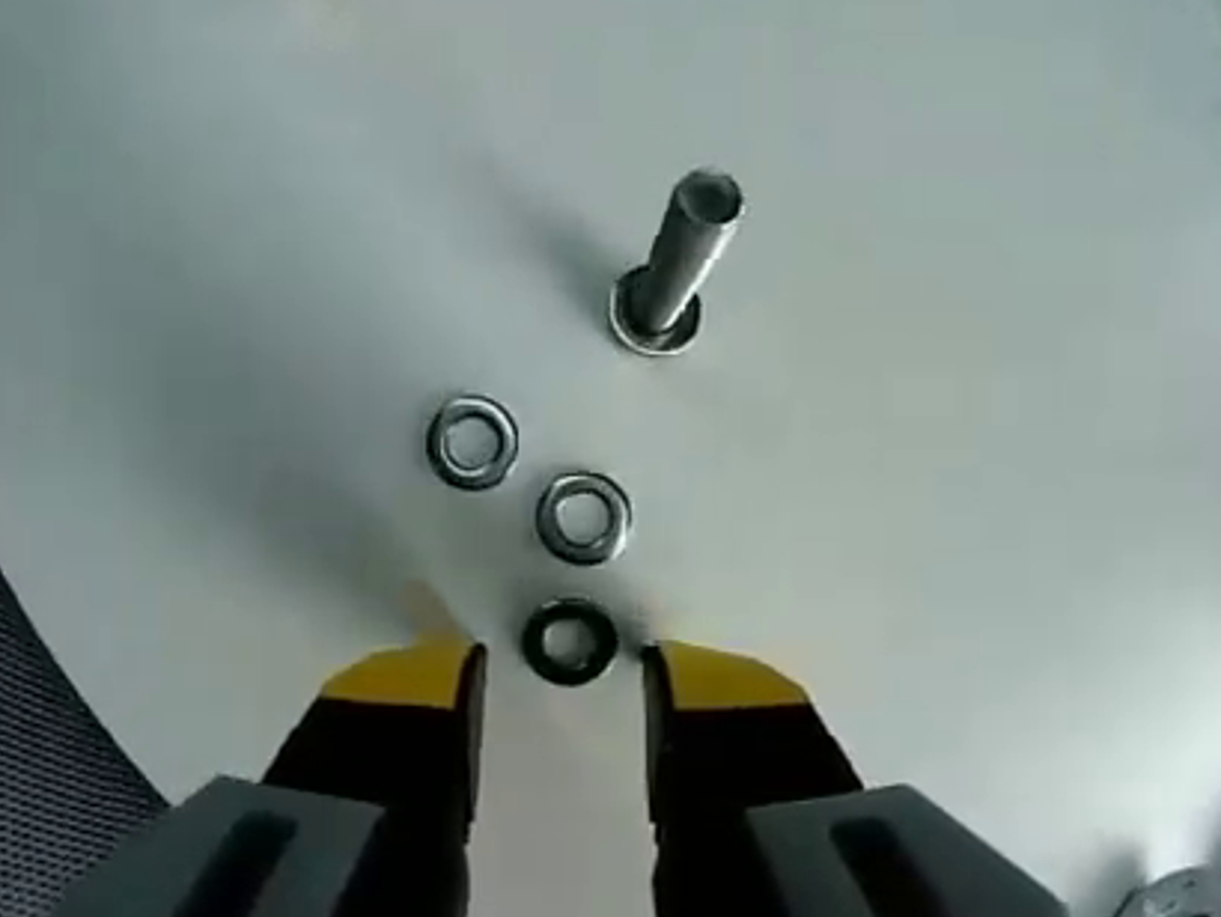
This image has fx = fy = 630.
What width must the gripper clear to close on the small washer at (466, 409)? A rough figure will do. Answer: 0.02 meters.
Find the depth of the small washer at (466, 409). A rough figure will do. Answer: 0.13 meters.
